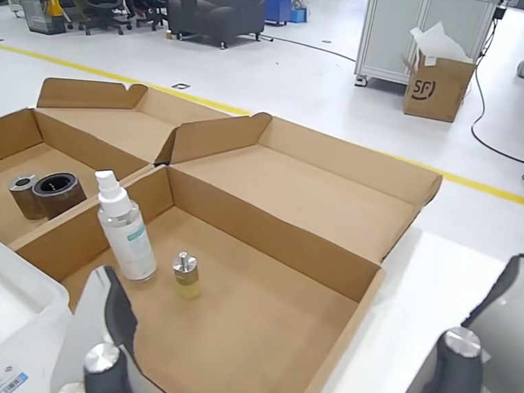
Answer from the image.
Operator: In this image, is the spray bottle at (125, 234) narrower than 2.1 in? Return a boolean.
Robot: True
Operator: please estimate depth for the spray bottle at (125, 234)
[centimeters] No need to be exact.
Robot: 33
